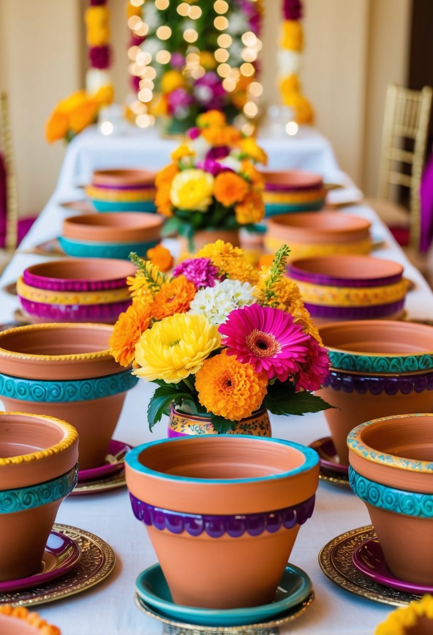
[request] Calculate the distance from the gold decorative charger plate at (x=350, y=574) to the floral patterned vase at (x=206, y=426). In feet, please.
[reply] 0.8ft.
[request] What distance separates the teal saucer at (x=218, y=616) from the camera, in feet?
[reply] 4.2ft.
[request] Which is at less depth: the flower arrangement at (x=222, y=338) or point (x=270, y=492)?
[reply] Point (x=270, y=492).
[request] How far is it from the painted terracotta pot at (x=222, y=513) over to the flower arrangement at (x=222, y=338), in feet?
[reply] 0.9ft.
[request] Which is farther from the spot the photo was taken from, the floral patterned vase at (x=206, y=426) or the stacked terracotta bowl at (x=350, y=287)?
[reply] The stacked terracotta bowl.
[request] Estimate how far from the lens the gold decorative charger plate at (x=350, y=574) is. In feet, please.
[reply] 4.6ft.
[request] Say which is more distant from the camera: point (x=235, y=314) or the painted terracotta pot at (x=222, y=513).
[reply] Point (x=235, y=314).
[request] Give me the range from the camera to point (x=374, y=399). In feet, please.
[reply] 5.4ft.
